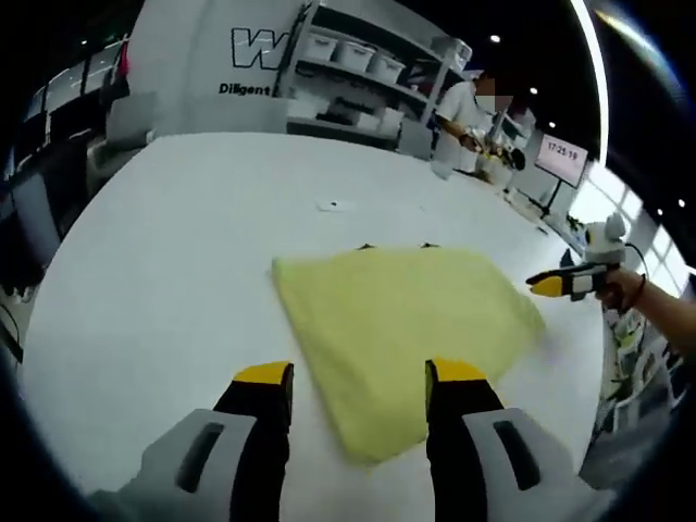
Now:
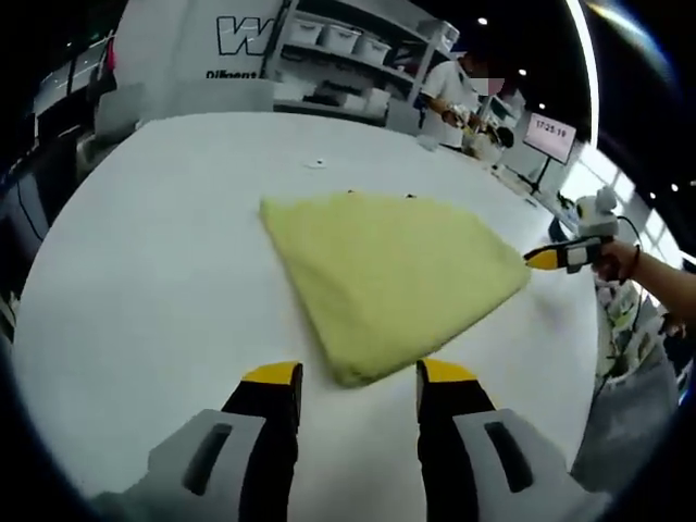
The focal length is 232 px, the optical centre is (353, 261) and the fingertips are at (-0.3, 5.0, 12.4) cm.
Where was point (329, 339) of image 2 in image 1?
[346, 430]
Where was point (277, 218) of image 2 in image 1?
[291, 281]
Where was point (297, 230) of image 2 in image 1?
[312, 298]
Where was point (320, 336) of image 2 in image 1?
[338, 429]
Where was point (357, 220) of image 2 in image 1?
[372, 283]
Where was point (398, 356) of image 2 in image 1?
[408, 432]
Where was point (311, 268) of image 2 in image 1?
[326, 346]
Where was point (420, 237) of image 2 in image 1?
[435, 299]
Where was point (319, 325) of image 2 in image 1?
[338, 419]
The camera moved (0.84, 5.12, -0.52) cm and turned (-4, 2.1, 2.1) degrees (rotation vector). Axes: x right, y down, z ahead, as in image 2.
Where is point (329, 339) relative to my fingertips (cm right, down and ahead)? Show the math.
Same point in image 1: (346, 430)
Lens distortion: too large to triangulate
Depth ≈ 13.9 cm
Right of the camera ≈ -1.5 cm
Down from the camera ≈ 4.9 cm
From the fingertips = (right, down, depth) - fingertips = (-1.5, 4.9, 13.9) - (-0.3, 5.0, 12.4) = (-1.2, -0.1, 1.5) cm
Between the fingers? maybe
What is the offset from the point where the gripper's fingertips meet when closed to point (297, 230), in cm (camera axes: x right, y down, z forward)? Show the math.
Same point in image 1: (312, 298)
Lens distortion: small
With the camera's turn undone = (312, 298) rotated by (4, -2.1, -2.1) degrees = (305, 283)
Shift in y = 283 - 230 = 53 px
Pixels from centre = 283 - 261 = 22 px
Depth = (focal length × move down - pixels from centre × move ahead) / shift = (232 × 5.12 - 22 × (-0.52)) / 53 = (1187.84 - (-11.44)) / 53 = 1199.28 / 53 = 22.6 cm
Right of the camera ≈ -5.6 cm
Down from the camera ≈ -3.1 cm
From the fingertips = (right, down, depth) - fingertips = (-5.6, -3.1, 22.6) - (-0.3, 5.0, 12.4) = (-5.3, -8.1, 10.2) cm
Between the fingers? no
